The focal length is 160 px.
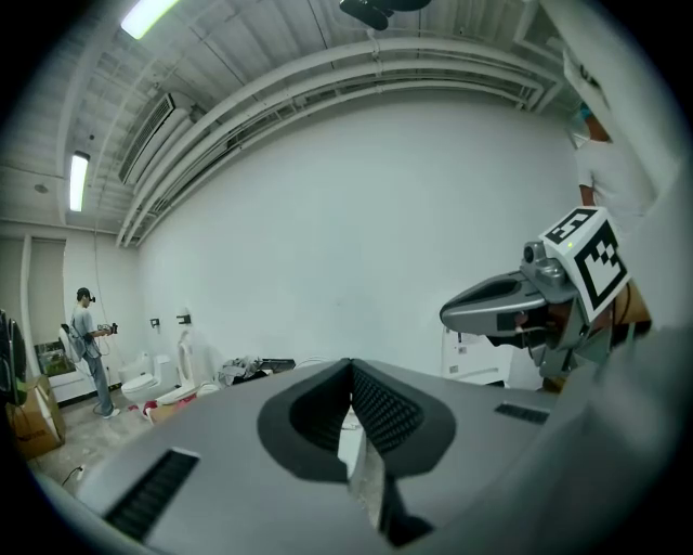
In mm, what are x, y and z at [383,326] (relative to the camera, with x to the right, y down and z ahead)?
(208, 285, 893)

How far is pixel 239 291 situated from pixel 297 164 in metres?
1.047

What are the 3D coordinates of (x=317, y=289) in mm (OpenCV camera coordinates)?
(-179, 80, 981)

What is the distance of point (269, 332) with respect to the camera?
106.5 cm

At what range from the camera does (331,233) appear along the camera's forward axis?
966 mm

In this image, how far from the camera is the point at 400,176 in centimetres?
88.2

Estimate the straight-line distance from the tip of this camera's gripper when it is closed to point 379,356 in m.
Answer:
0.906

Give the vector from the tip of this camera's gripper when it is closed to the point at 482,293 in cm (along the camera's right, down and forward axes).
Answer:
(14.5, -3.5, 4.4)

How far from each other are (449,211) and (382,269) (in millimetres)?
525

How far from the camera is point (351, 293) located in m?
0.937

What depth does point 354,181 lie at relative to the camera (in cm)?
93.9

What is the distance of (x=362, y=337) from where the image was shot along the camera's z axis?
3.014 ft

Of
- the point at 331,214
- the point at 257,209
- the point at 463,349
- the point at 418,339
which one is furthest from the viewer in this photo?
the point at 257,209

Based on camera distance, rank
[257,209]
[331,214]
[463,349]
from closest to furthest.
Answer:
[463,349] → [331,214] → [257,209]

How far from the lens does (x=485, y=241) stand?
771 millimetres

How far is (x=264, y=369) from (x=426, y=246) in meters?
1.308

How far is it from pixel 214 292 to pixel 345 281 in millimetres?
1186

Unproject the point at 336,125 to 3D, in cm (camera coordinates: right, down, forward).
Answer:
(-8.3, -114.3, 96.7)

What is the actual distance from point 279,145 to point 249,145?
0.286 metres

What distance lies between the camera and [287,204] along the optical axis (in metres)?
1.036

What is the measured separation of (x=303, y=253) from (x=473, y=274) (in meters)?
1.020

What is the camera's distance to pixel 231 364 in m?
0.856

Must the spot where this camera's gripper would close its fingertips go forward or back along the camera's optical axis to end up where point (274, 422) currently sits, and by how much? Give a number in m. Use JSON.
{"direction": "back", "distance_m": 0.066}

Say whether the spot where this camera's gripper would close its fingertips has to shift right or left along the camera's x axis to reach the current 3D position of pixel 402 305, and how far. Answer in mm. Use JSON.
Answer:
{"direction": "right", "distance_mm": 297}

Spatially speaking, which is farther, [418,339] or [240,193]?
[240,193]

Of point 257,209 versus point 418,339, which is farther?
point 257,209

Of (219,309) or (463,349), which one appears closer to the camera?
(463,349)
